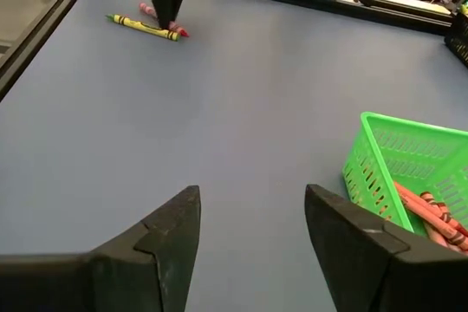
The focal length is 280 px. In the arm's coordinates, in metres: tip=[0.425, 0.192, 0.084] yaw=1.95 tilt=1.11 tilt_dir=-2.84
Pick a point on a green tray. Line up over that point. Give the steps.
Green tray: pixel (441, 160)
Spot straight below the gripper: (220, 281)
Gap right in the picture ≈ 0.188 m
Gap up in the picture ≈ 0.102 m
Picture right, in the arm's axes = (cos(yaw), sin(yaw)) = (cos(1.95), sin(1.95)) = (-0.370, 0.929)
Picture up, in the arm's axes = (-sin(yaw), cos(yaw)) = (-0.929, -0.370)
Move = gap right × picture right + gap up × picture up = 0.188 × (-0.370, 0.929) + 0.102 × (-0.929, -0.370) = (-0.164, 0.137) m
New position = tip + move = (0.425, 0.192) + (-0.164, 0.137) = (0.261, 0.329) m
Length of the move = √((-0.164)² + 0.137²) = 0.214 m
Already lined up (within 0.02 m)? 0.214 ≥ 0.02, so no
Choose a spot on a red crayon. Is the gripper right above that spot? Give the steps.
Red crayon: pixel (151, 12)
Spot straight below the gripper: (220, 281)
Gap right in the picture ≈ -0.099 m
Gap up in the picture ≈ 0.325 m
Picture right, in the arm's axes = (cos(yaw), sin(yaw)) = (cos(1.95), sin(1.95)) = (-0.370, 0.929)
Picture up, in the arm's axes = (-sin(yaw), cos(yaw)) = (-0.929, -0.370)
Move = gap right × picture right + gap up × picture up = -0.099 × (-0.370, 0.929) + 0.325 × (-0.929, -0.370) = (-0.265, -0.212) m
New position = tip + move = (0.425, 0.192) + (-0.265, -0.212) = (0.160, -0.020) m
Length of the move = √((-0.265)² + (-0.212)²) = 0.339 m
Lined up (within 0.02 m)? 0.339 ≥ 0.02, so no
